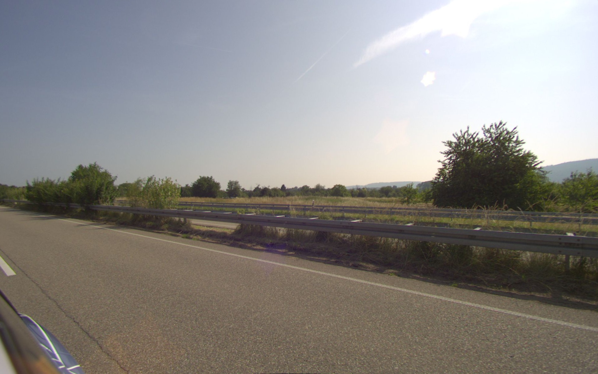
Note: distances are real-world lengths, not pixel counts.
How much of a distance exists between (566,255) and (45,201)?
34.6m

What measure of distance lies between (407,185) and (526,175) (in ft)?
60.5

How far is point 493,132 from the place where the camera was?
37226 millimetres

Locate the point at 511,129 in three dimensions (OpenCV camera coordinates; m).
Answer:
(24.56, -6.22, 35.12)

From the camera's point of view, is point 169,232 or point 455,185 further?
point 455,185

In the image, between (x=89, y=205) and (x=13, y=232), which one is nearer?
(x=13, y=232)

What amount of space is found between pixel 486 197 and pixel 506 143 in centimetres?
792

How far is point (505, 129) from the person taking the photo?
117 ft

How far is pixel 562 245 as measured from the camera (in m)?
4.78

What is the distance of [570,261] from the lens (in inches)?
195

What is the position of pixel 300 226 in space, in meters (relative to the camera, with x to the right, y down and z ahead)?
(0.17, 1.03, 8.22)

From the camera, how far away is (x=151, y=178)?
655 inches

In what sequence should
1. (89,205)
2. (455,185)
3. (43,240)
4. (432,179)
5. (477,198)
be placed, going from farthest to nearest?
(432,179)
(455,185)
(477,198)
(89,205)
(43,240)

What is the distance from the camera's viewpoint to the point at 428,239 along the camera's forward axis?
6084mm

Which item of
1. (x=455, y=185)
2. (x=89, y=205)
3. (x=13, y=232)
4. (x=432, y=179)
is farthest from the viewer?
(x=432, y=179)

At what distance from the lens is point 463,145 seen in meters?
38.1

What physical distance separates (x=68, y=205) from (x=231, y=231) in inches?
703

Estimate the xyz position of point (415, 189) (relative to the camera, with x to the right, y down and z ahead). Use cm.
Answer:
(1951, 48, 5001)

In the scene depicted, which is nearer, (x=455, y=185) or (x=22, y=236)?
(x=22, y=236)

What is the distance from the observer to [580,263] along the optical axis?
490 cm

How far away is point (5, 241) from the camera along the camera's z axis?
9.90 meters

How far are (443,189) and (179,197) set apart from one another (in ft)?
108

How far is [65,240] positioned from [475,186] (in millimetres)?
35520
